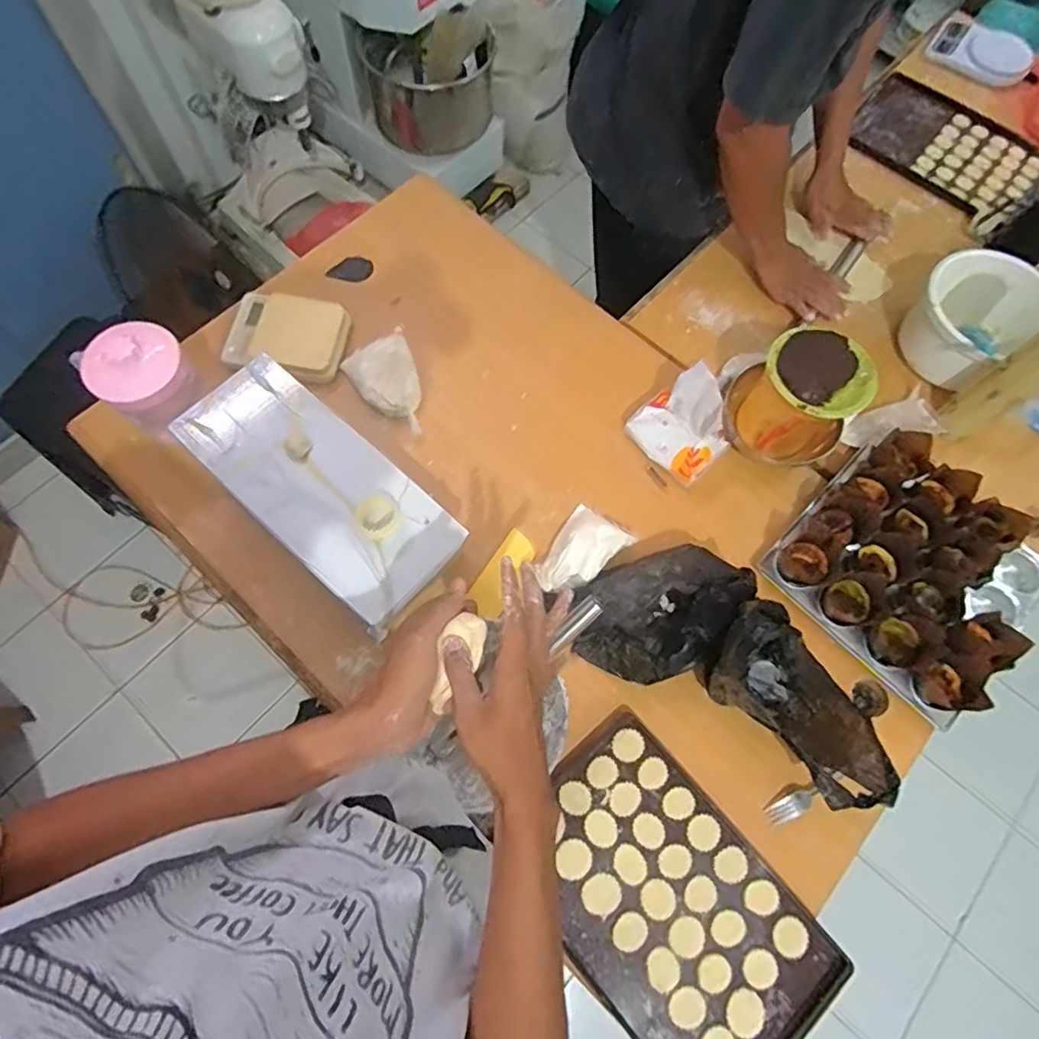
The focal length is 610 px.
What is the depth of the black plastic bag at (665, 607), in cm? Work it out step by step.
Endpoints: (571, 646), (756, 583)
Physical span ≈ 25.2 cm
Span in the image = sqrt((756 - 571)^2 + (646 - 583)^2) = 195 px
Depth = focal length * physical span / span in the image = 610 * 25.2 / 195 = 78.8 cm
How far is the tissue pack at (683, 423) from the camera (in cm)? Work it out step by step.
Endpoints: (641, 451), (716, 379)
Physical span ≈ 15.1 cm
Span in the image = sqrt((716 - 641)^2 + (451 - 379)^2) = 104 px
Depth = focal length * physical span / span in the image = 610 * 15.1 / 104 = 88.6 cm
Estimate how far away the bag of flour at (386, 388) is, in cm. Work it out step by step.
Endpoints: (368, 344), (416, 434)
Physical span ≈ 15.8 cm
Span in the image = sqrt((416 - 368)^2 + (434 - 344)^2) = 102 px
Depth = focal length * physical span / span in the image = 610 * 15.8 / 102 = 94.5 cm
